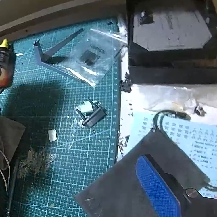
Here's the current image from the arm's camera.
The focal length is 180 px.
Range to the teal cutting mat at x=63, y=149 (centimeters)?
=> 25.3 centimeters.
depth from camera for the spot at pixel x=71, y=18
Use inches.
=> 14.0 inches.
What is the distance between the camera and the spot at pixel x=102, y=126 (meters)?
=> 0.253 meters.
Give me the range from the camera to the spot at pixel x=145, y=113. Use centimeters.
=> 24.3 centimeters.
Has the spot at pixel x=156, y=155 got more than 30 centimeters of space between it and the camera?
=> No.
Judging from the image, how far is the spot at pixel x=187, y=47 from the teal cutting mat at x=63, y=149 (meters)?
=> 0.220 meters.
